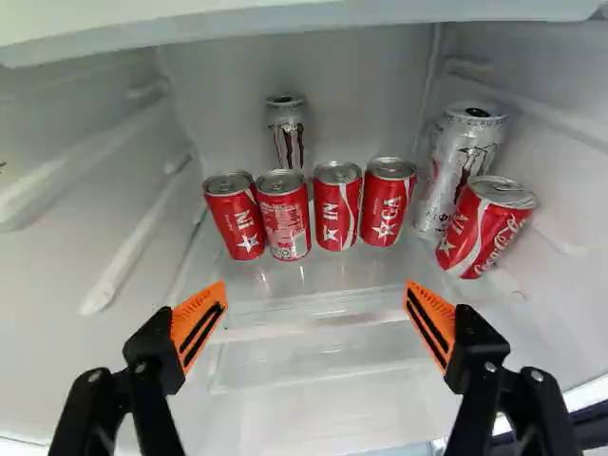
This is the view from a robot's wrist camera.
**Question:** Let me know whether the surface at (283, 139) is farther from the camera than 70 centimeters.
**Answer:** no

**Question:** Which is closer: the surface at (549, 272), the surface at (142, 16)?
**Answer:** the surface at (142, 16)

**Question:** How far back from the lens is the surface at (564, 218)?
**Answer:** around 19 centimeters

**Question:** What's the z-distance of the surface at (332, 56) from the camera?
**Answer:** around 31 centimeters

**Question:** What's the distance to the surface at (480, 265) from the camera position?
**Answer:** around 24 centimeters

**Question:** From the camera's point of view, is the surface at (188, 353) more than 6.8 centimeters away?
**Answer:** yes

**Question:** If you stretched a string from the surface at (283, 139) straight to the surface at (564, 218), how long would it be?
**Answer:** around 31 centimeters

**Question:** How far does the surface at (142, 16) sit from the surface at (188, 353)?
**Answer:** around 16 centimeters

